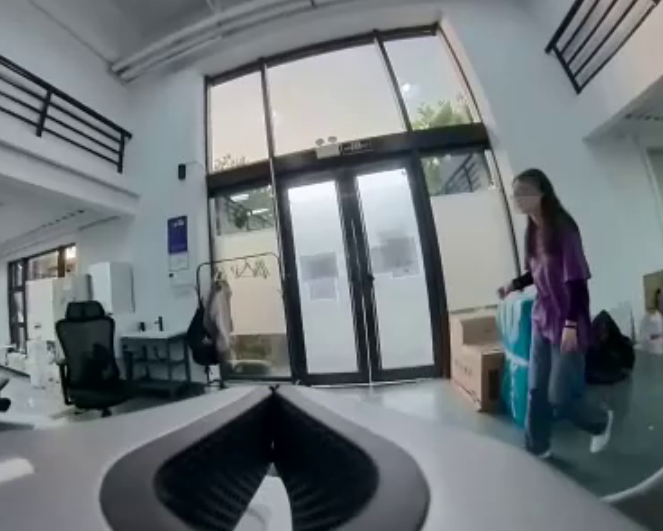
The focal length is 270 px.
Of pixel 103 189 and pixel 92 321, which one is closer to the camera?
pixel 92 321

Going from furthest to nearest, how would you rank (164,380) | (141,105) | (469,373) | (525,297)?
(141,105) > (164,380) > (469,373) > (525,297)

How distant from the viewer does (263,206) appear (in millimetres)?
3041

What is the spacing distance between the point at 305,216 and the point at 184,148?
5.875ft

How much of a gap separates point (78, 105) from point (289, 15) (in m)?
2.875

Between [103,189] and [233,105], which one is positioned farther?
[233,105]

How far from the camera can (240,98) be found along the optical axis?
3.187 metres

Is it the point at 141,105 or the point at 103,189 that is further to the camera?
the point at 141,105

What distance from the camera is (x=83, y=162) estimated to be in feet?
6.817

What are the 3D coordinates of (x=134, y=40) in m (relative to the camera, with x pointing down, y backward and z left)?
(-3.560, -2.754, 2.898)

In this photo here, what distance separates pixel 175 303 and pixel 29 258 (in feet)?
12.122

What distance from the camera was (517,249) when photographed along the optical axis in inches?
107.61

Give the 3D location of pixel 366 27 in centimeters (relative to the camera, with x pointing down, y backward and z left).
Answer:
(-312.4, -296.0, -60.1)

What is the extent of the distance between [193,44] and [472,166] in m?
3.805

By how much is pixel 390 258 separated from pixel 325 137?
5.123ft

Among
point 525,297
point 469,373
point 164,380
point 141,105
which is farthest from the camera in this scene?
point 141,105

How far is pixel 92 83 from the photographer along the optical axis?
228.4 cm

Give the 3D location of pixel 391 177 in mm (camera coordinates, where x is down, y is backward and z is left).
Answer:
(-956, -2934, -677)

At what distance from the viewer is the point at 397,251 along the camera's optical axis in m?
2.883

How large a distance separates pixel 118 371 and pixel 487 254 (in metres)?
3.714

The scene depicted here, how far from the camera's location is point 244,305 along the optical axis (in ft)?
9.629

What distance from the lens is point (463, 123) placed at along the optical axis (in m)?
2.829

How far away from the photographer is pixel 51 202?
225.5 cm
